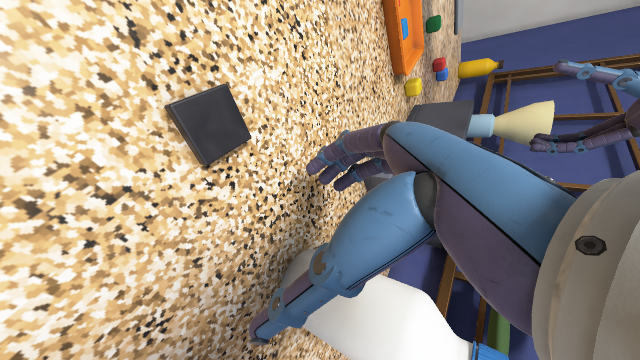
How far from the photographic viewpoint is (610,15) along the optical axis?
1.183 m

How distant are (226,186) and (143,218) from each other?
0.065 meters

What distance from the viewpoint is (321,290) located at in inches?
4.16

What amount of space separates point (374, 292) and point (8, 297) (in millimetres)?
247

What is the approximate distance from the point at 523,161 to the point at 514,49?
98.6cm

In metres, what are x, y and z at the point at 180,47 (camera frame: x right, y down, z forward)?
(-0.102, -0.097, 0.165)

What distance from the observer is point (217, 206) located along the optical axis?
202mm

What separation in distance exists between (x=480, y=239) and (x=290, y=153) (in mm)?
226

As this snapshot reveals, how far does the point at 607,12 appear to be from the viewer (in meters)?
1.216

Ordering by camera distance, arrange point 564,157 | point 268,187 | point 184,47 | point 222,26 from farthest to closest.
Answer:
point 564,157 → point 268,187 → point 222,26 → point 184,47

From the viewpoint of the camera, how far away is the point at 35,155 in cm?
11.9

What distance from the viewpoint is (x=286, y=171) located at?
26.6cm

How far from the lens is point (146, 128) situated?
0.508 feet

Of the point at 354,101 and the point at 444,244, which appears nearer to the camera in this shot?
the point at 444,244

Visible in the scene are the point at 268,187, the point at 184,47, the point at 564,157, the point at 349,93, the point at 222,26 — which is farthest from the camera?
the point at 564,157

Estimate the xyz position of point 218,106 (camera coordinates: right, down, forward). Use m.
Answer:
(-0.081, -0.059, 0.181)

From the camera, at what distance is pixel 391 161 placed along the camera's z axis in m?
0.112

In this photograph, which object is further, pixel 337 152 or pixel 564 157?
pixel 564 157

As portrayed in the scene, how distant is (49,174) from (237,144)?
11.0 centimetres

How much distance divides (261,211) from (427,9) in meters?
0.730

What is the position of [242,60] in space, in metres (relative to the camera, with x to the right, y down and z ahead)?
(-0.071, -0.109, 0.205)

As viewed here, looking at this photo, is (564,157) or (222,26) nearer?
(222,26)

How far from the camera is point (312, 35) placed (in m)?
0.274
